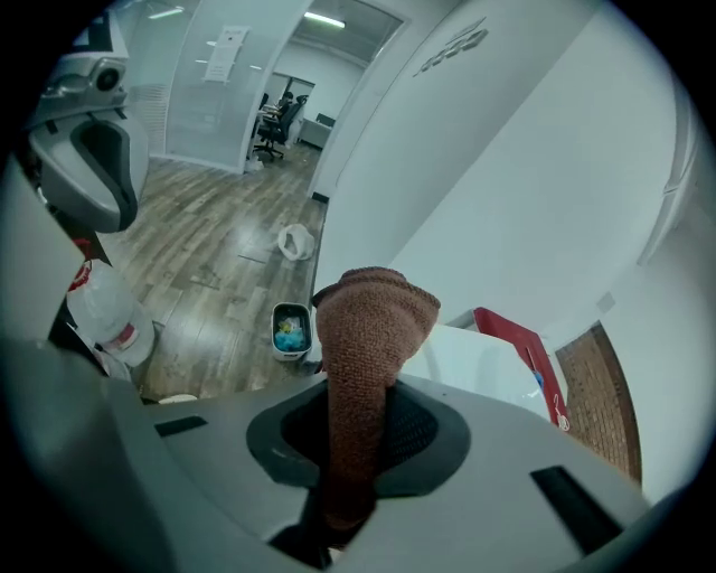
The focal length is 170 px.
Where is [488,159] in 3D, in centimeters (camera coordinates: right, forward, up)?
(18.6, 17.5, 19.1)

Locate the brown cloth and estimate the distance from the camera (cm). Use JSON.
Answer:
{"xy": [366, 326], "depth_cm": 8.4}

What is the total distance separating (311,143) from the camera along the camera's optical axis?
336.9 cm

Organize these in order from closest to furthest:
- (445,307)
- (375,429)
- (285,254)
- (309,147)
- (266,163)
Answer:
(375,429), (445,307), (285,254), (266,163), (309,147)

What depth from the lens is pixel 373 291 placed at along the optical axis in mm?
93

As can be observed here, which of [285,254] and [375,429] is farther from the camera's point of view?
[285,254]

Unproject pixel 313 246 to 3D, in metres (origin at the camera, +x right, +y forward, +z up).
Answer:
(-0.390, 1.329, 0.351)

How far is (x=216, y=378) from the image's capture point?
22.13 inches

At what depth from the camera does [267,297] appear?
0.933m

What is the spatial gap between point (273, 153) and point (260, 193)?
1.549m

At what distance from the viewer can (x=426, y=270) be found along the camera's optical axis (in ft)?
1.144

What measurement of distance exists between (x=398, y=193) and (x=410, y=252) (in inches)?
6.48

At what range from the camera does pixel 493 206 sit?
0.768 ft

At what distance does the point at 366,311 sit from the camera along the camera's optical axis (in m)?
0.088

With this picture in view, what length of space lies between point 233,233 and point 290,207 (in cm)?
72.0

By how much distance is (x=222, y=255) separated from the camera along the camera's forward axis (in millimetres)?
912

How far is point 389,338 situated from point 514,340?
76.5cm

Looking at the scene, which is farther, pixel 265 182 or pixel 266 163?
pixel 266 163
